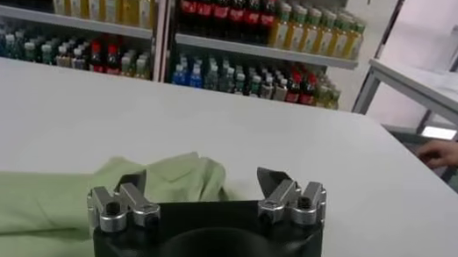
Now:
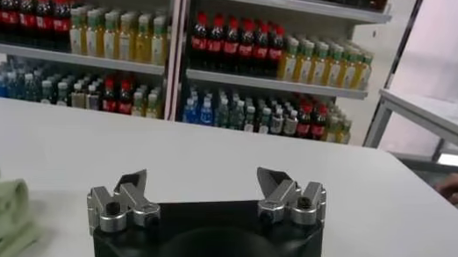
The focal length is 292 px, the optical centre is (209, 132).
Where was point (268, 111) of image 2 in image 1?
[258, 79]
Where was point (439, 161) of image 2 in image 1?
[423, 134]
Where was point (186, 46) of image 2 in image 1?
[175, 10]
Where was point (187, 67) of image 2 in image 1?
[176, 32]
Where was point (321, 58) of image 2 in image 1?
[313, 25]
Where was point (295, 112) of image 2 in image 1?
[285, 81]
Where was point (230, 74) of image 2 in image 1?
[220, 39]
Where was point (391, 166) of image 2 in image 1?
[373, 130]
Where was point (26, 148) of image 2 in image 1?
[6, 105]
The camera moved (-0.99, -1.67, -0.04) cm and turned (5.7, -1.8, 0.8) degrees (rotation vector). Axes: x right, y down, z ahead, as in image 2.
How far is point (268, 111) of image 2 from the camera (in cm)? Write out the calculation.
Same point in image 1: (258, 79)
Lens distortion: small
Without the rotation = (258, 79) rotated by (-5.7, 1.8, -0.8) degrees = (266, 108)
Disparity in y = 108 − 111 = -3 px, too small to triangulate
Depth by eye ≈ 141.4 cm
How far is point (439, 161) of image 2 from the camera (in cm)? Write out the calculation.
Same point in image 1: (423, 134)
Lens distortion: small
Without the rotation = (423, 134) rotated by (-5.7, 1.8, -0.8) degrees = (439, 160)
Disparity in y = 160 − 161 = -1 px, too small to triangulate
Depth by eye ≈ 221.5 cm
